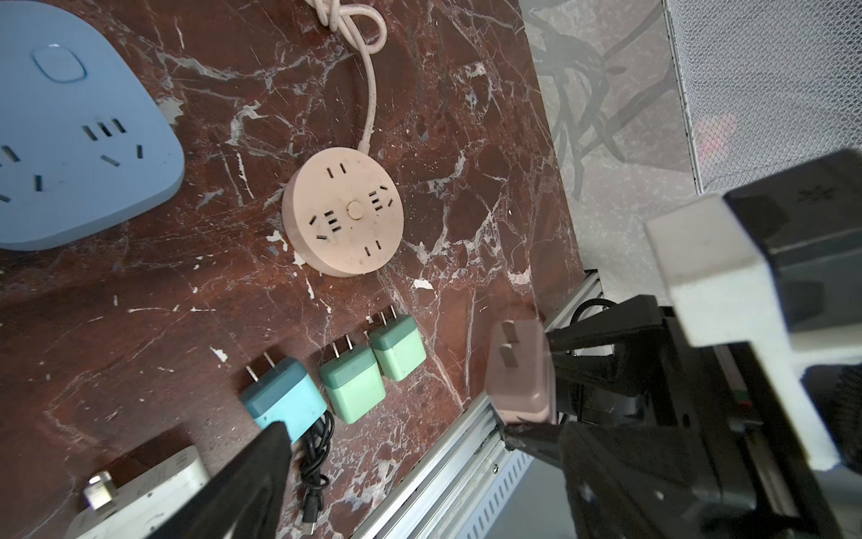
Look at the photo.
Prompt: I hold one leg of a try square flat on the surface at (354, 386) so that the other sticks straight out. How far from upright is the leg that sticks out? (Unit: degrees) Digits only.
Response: 3

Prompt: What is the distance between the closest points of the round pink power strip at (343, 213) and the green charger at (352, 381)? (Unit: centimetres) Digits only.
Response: 4.9

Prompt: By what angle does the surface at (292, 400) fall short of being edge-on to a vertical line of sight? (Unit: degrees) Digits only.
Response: 84

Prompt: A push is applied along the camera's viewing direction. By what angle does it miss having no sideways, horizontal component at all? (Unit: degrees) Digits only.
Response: 41

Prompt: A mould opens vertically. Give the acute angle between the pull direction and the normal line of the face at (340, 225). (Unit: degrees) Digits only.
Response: 2

